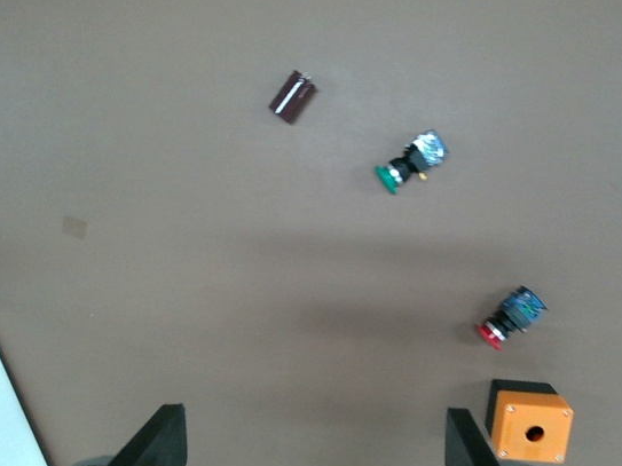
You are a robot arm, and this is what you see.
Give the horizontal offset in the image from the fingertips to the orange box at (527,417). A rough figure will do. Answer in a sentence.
The side-to-side move that centers the gripper on the orange box at (527,417) is 22 cm right.

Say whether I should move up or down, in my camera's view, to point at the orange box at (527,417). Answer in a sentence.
To be aimed dead at the orange box at (527,417), I should move in my camera view down.

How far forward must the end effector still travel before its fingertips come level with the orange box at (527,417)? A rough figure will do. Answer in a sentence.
The approach depth from the fingertips to the orange box at (527,417) is about 33 cm.

